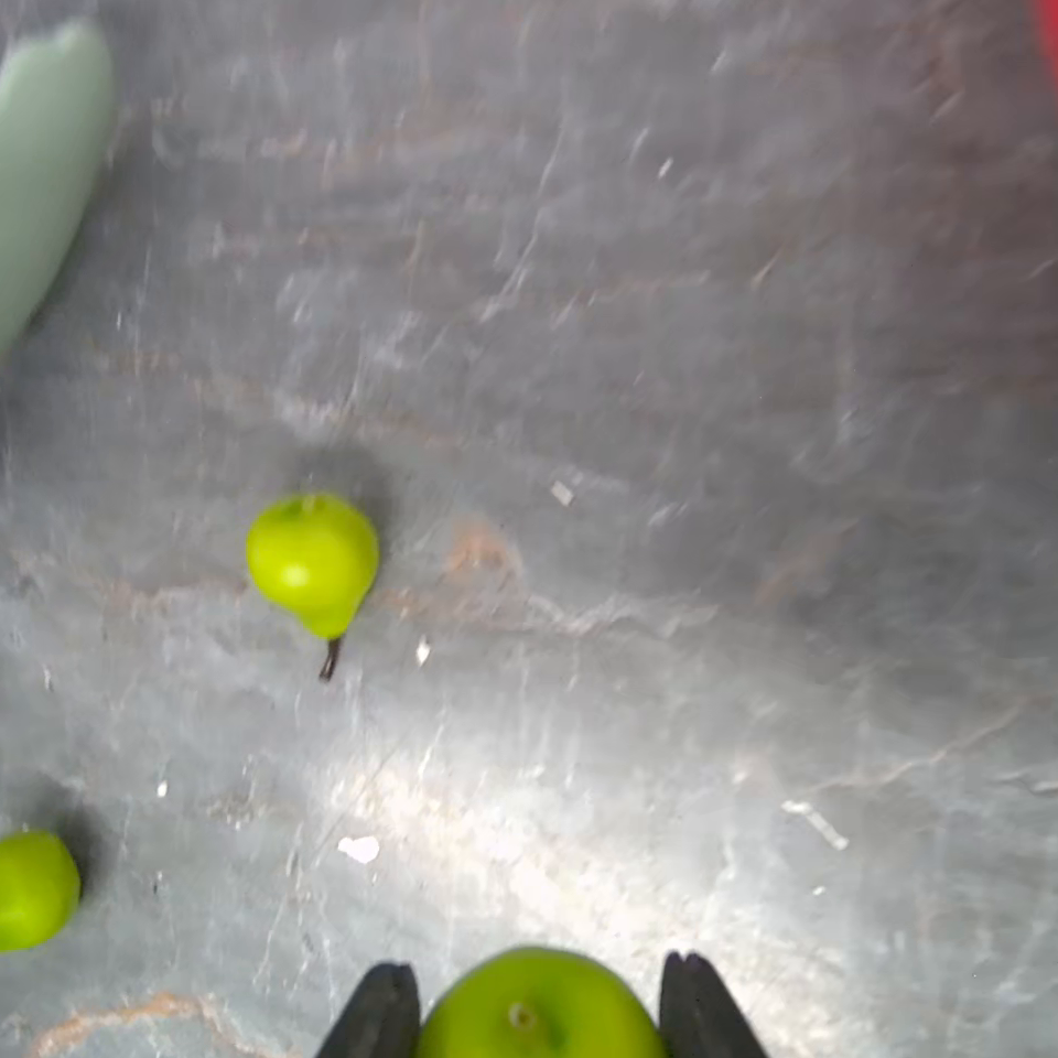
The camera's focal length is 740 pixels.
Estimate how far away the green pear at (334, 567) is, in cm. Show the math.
Physical size ~ 2.6 cm
Edge pixels: (280, 606), (376, 538)
Size in the image = sqrt((376 - 280)**2 + (606 - 538)**2) = 118 px
Distance from the camera = focal length * physical size / size in the image = 740 * 2.6 / 118 = 16.3 cm
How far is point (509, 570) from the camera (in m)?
0.184
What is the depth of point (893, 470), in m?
0.159
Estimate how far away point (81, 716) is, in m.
0.223
